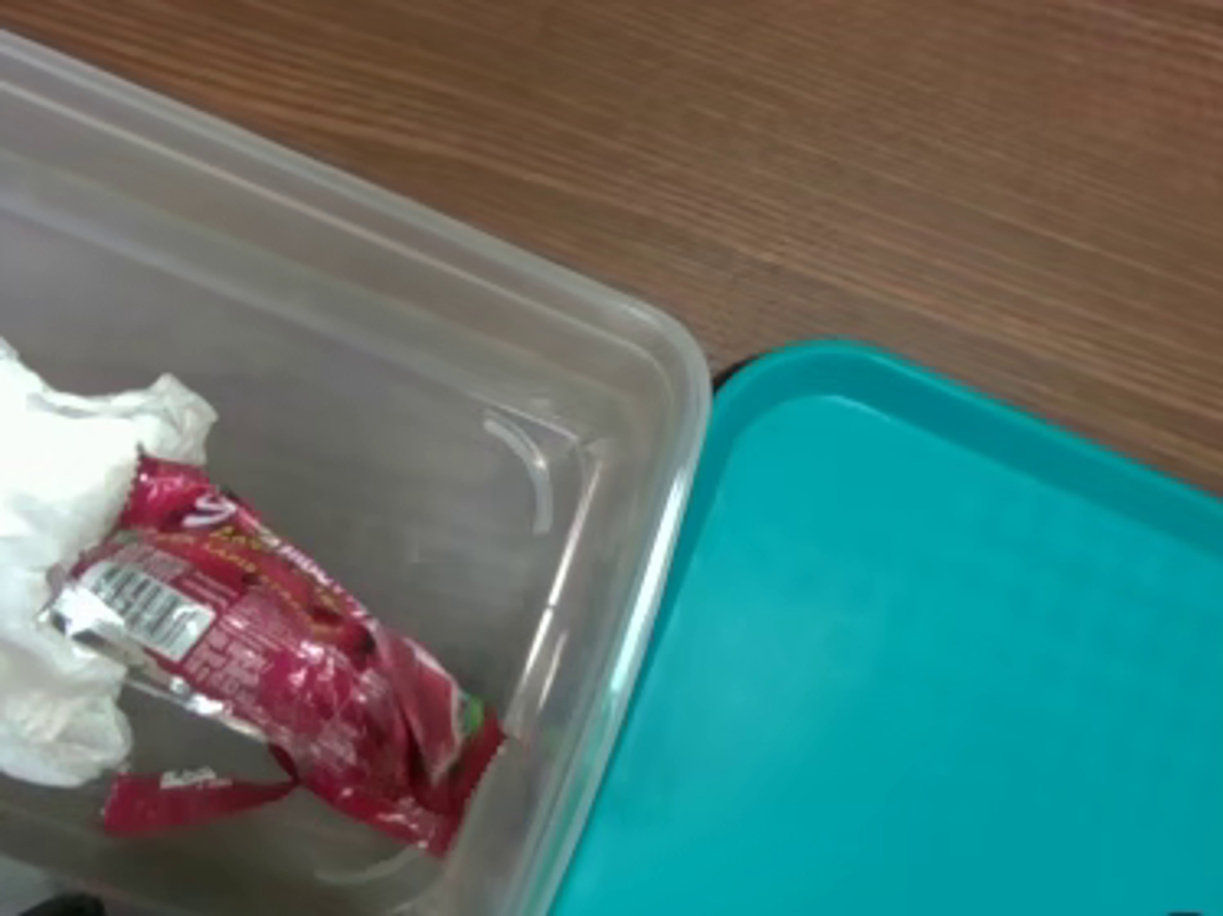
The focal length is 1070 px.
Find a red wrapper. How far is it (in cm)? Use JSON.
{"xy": [194, 593], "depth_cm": 25.1}
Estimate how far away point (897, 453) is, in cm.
35.0
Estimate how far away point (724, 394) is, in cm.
33.1
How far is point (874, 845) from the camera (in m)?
0.346
